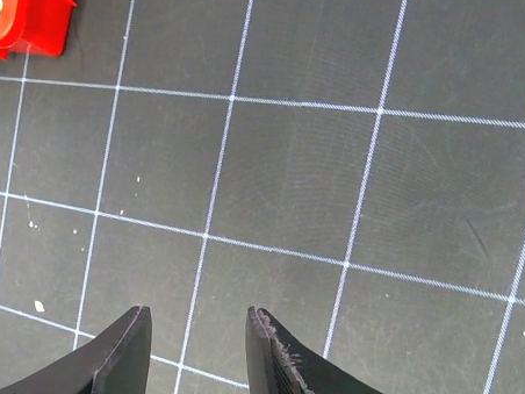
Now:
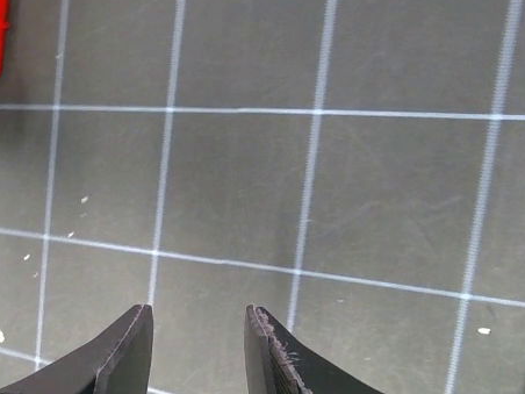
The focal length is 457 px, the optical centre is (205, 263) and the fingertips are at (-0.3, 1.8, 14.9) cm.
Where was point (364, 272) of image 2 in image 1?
[412, 269]
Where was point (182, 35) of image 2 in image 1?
[250, 26]
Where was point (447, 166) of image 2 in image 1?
[506, 173]
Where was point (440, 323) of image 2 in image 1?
[484, 324]
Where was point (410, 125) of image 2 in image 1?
[471, 130]
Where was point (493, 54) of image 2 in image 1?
out of view
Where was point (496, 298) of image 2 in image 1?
out of view
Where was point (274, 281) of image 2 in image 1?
[322, 272]
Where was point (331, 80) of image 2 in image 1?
[397, 81]
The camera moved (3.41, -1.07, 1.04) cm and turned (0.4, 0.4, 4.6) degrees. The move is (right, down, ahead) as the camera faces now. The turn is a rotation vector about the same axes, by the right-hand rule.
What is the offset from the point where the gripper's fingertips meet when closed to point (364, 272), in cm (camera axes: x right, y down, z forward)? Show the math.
In image 1: (412, 269)
Lens distortion: small
Corrected for the turn = (412, 269) rotated by (-0.4, -0.4, -4.6) degrees = (408, 256)
Disparity in x = 408 - 364 = 44 px
Pixels from centre = 408 - 205 = 203 px
Depth = (focal length * move right - pixels from centre * move ahead) / disparity = (457 * 3.41 - 203 * 1.04) / 44 = (1558.37 - 211.12) / 44 = 1347.25 / 44 = 30.6 cm
Right of the camera = (x - centre x) * depth / focal length = (364 - 205) * 30.6 / 457 = 10.6 cm
Down from the camera = (y - centre y) * depth / focal length = (272 - 263) * 30.6 / 457 = 0.6 cm
From the fingertips = (right, down, depth) - fingertips = (10.6, 0.6, 30.6) - (-0.3, 1.8, 14.9) = (10.9, -1.2, 15.7) cm
Would closing now pinch that exact spot? no
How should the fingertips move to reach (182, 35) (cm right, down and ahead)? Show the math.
In image 1: (250, 26)
Lens distortion: small
Corrected for the turn = (250, 26) rotated by (-0.4, -0.4, -4.6) degrees = (228, 27)
Disparity in x = 228 - 182 = 46 px
Pixels from centre = 228 - 205 = 23 px
Depth = (focal length * move right - pixels from centre * move ahead) / disparity = (457 * 3.41 - 23 * 1.04) / 46 = (1558.37 - 23.92) / 46 = 1534.45 / 46 = 33.4 cm
Right of the camera: about -1.6 cm
Down from the camera: about -16.8 cm
From the fingertips = (right, down, depth) - fingertips = (-1.6, -16.8, 33.4) - (-0.3, 1.8, 14.9) = (-1.3, -18.6, 18.5) cm
Would closing now pinch that exact spot? no
